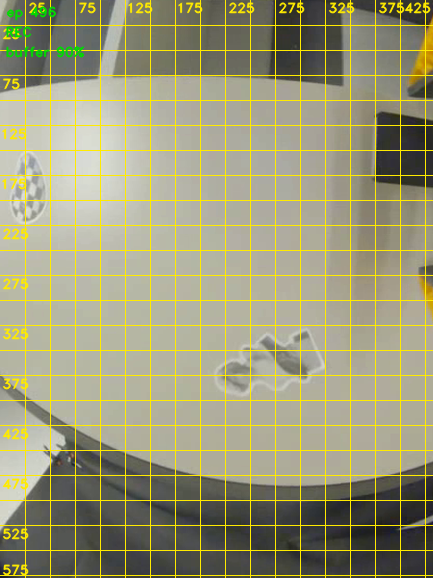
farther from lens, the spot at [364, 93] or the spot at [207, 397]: The spot at [207, 397]
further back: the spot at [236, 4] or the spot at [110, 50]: The spot at [236, 4]
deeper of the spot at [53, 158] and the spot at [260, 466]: The spot at [260, 466]
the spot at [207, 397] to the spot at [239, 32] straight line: 0.497 m
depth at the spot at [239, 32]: 0.396 m
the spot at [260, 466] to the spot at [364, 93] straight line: 0.239 m
